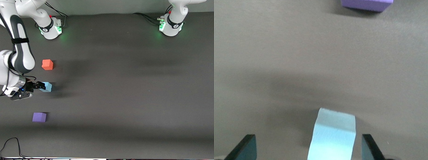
Which has the larger depth value, the blue block near 332,139 or the spot at pixel 373,157? The blue block near 332,139 is the farther one.
Which of the spot at pixel 319,144 and the spot at pixel 264,88 is at the greater distance from the camera? The more distant is the spot at pixel 264,88.
Range to the spot at pixel 314,99 (cm)? Estimated at 30.1 cm.
